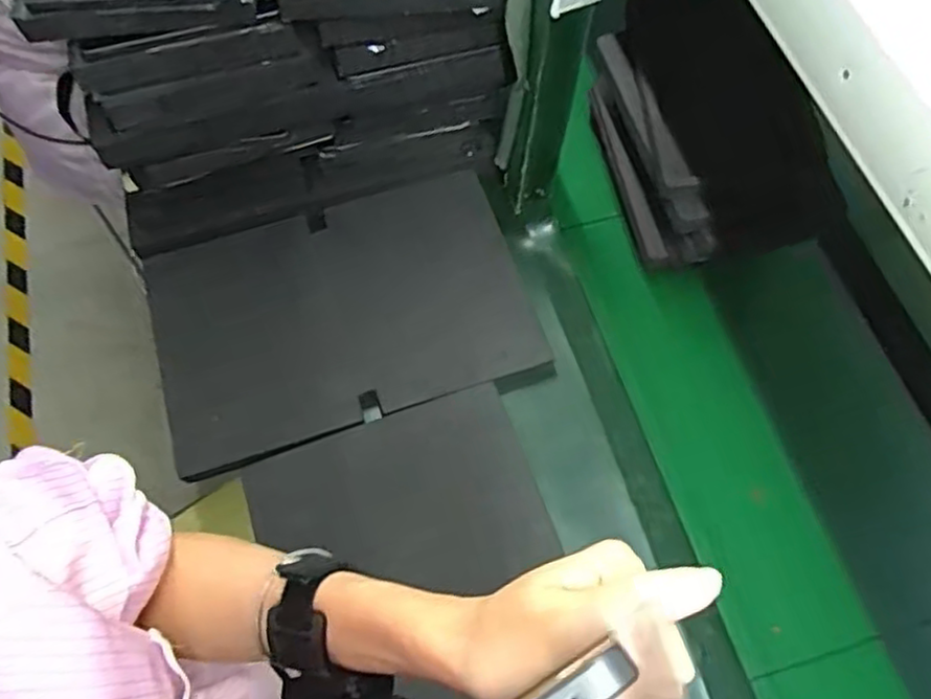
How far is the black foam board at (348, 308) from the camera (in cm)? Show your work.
Edge pixels: (160, 378), (514, 261)
Real size ~ 39.7 cm
Apparent size = sqrt((514 - 160)**2 + (378 - 261)**2) = 373 px
Focal length ~ 700 px
Distance from the camera = focal length * real size / apparent size = 700 * 39.7 / 373 = 74.5 cm
